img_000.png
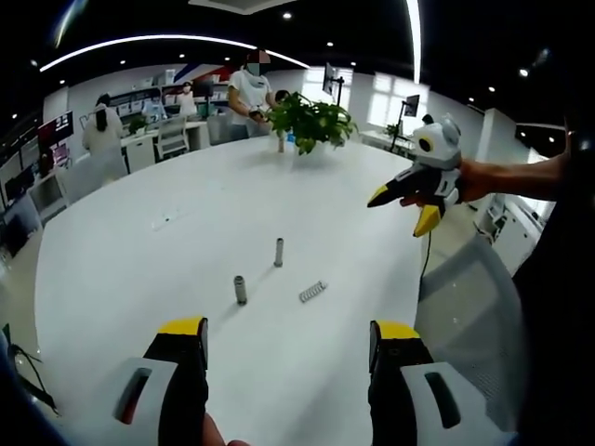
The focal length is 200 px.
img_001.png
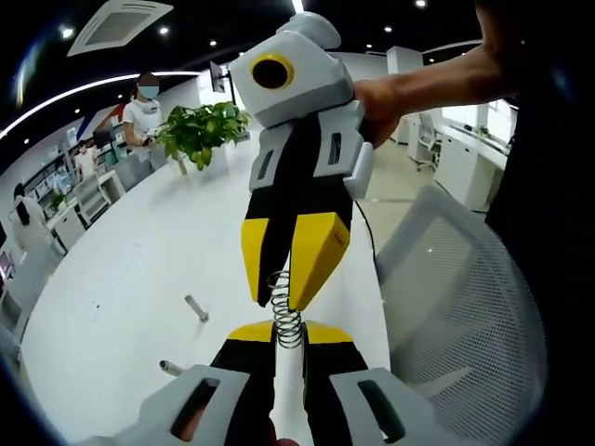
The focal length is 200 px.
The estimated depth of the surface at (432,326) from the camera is 20.9 cm.
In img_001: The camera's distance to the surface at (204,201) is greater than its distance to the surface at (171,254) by 18.7 cm.
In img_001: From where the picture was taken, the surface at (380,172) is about 254.0 cm away.
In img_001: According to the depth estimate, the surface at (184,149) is 59.4 cm from the camera.
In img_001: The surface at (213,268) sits 35.1 cm from the camera.
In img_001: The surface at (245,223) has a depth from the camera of 11.5 cm.
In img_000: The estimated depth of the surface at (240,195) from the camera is 56.2 cm.
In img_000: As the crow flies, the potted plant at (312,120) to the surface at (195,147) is 277.4 cm.
